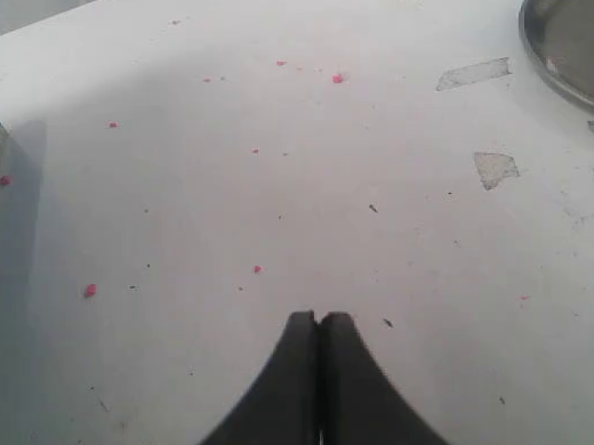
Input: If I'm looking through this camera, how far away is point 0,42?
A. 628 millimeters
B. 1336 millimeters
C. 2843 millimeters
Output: A
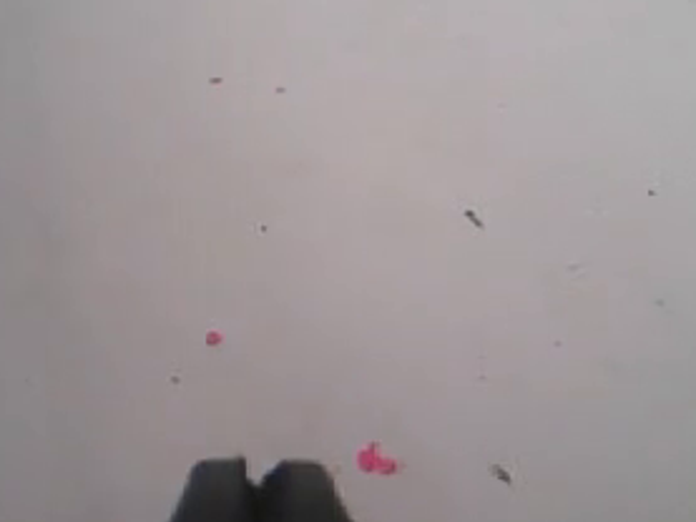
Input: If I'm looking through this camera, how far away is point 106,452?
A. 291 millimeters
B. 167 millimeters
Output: A
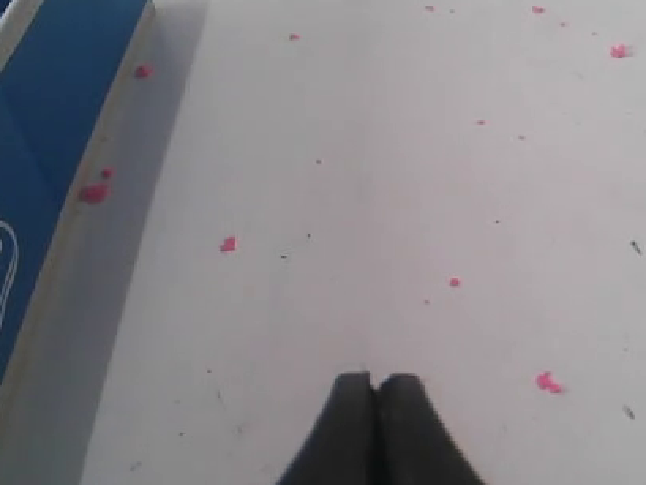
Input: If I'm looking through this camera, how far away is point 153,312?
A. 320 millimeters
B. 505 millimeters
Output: A
